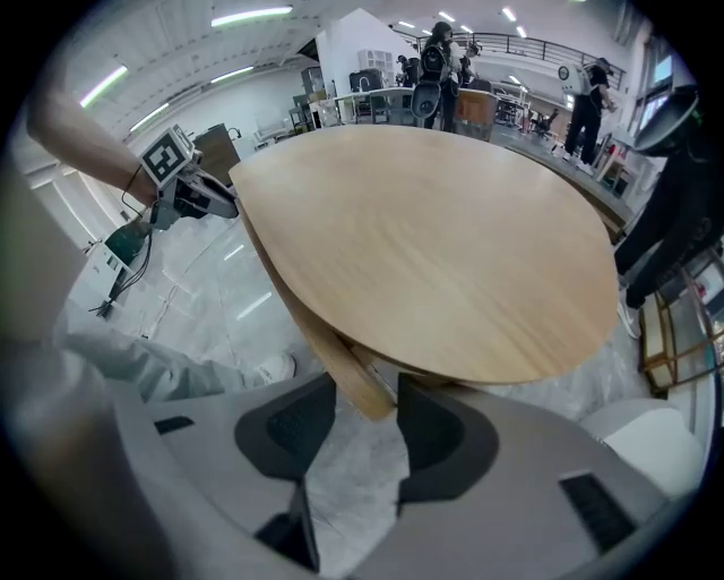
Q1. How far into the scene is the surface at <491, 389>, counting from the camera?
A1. 39.1 cm

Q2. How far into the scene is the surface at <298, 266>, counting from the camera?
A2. 11.5 cm

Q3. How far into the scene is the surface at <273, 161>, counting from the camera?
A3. 29.2 cm

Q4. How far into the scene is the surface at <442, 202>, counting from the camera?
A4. 12.7 cm

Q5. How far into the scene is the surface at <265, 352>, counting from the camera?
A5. 52.2 cm

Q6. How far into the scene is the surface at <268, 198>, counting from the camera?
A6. 17.0 cm

